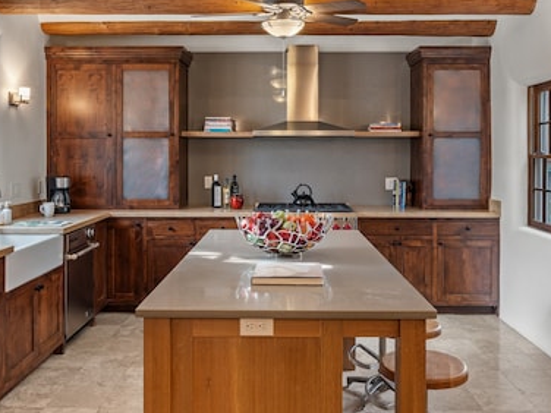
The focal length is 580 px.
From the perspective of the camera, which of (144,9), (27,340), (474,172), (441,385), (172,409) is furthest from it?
(474,172)

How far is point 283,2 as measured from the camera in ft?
9.33

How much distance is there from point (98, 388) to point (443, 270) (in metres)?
3.10

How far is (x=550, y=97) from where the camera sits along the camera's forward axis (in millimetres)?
4489

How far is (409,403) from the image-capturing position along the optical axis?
2084 mm

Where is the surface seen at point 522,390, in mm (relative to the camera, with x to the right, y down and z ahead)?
(1513, 1120, 3646)

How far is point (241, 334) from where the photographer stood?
2.07 m

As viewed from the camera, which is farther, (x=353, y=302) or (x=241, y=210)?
(x=241, y=210)

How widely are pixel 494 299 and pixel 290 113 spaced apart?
2524 mm

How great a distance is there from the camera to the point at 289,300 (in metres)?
2.15

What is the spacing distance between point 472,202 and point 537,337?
141cm

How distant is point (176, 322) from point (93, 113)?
12.5 feet

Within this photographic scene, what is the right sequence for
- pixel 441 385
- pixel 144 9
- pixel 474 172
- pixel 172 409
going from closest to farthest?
pixel 172 409 → pixel 441 385 → pixel 144 9 → pixel 474 172

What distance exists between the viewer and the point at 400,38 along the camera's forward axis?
5.70 m

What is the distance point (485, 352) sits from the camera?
436 centimetres

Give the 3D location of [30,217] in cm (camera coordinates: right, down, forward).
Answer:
(-208, 9, 500)

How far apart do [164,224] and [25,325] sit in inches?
69.2

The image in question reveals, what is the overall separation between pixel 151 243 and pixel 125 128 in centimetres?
110

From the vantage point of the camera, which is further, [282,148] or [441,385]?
[282,148]

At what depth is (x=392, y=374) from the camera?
266 cm

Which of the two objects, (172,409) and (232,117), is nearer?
(172,409)

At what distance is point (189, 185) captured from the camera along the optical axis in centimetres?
600

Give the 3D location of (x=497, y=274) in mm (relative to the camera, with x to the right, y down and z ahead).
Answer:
(1999, 608, 5288)
